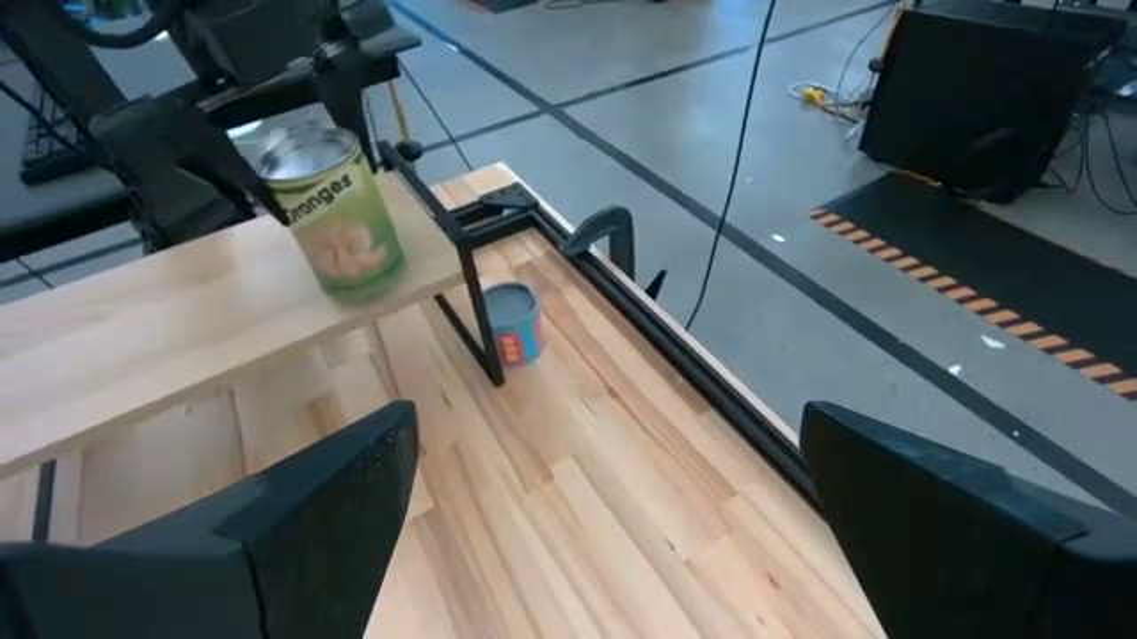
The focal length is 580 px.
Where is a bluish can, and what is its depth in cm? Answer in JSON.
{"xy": [510, 299], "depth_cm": 56.7}
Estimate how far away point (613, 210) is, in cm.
67.9
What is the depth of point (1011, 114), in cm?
201.5
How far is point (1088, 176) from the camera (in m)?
2.242
